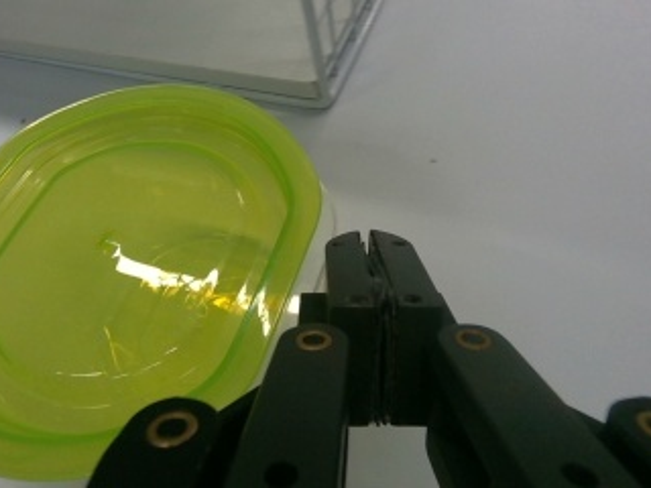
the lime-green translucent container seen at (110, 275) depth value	6.9 inches.
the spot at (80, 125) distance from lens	8.0 inches.
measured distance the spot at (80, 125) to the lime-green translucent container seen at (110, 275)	3.1 inches.
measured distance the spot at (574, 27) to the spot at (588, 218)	4.1 inches.
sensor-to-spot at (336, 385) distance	2.4 inches.
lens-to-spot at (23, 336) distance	6.6 inches.
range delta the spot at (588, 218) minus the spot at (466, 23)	-2.2 inches.
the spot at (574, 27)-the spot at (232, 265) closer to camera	The spot at (232, 265).
